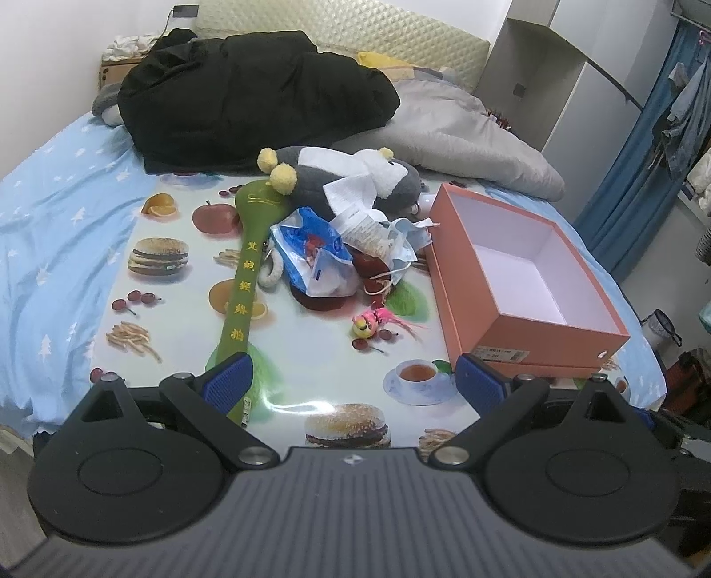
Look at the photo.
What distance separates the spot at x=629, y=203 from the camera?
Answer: Looks like 1.73 m.
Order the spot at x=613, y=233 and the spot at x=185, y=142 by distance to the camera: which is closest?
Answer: The spot at x=185, y=142 is closest.
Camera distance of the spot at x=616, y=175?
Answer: It's roughly 1.83 m from the lens.
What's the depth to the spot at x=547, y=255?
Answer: Approximately 0.67 m.
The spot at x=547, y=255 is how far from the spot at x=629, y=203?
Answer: Roughly 1.92 m.
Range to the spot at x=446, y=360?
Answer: I'd estimate 0.44 m.
